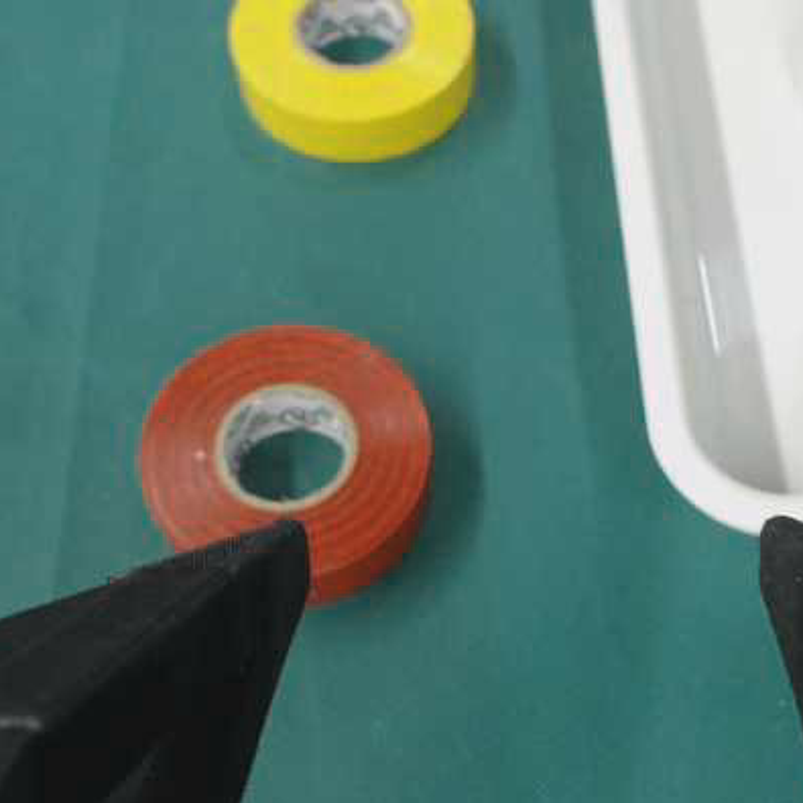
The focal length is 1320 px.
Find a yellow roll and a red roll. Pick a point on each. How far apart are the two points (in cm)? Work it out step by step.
Yellow roll: pixel (342, 112), depth ≈ 38.2 cm
Red roll: pixel (273, 381), depth ≈ 33.8 cm
Difference in the image plane ≈ 8.3 cm
Depth difference = 38.2 − 33.8 = 4.4 cm
Distance = √(difference in the image plane² + depth difference²) = √(8.3² + 4.4²) = 9.4 cm
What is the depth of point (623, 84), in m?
0.357
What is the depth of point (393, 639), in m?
0.327
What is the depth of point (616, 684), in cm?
32.4
